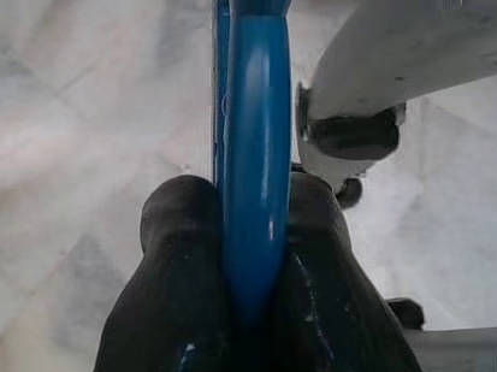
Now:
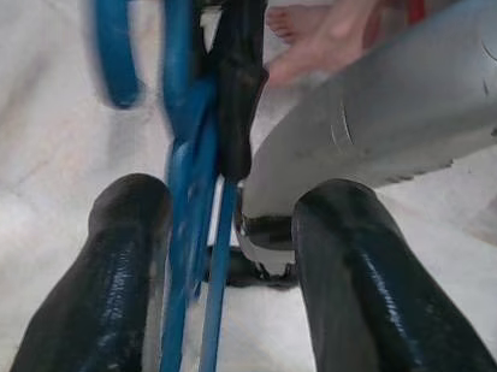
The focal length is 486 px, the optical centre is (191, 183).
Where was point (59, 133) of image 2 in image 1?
[105, 36]
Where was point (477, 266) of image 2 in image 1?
out of view
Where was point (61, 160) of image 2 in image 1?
[108, 66]
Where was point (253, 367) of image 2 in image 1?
hidden
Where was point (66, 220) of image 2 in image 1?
[112, 129]
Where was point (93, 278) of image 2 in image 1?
on the gripper
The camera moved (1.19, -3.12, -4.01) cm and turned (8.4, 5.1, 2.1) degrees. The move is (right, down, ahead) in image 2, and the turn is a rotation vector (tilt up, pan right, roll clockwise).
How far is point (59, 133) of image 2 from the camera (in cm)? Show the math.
Same point in image 1: (105, 36)
Lens distortion: small
Corrected for the turn = (105, 36) rotated by (-8.4, -5.1, -2.1) degrees = (59, 113)
Shift in y = 113 - 133 = -20 px
Pixels from centre = 113 - 183 = -70 px
Depth = (focal length * move down - pixels from centre * move ahead) / shift = (486 * (-3.12) - (-70) * (-4.01)) / (-20) = (-1516.32 - 280.7) / (-20) = -1797.02 / (-20) = 89.9 cm
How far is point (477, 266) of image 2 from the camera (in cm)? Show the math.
Same point in image 1: out of view, so can't triangulate
Depth by eye: about 91.3 cm
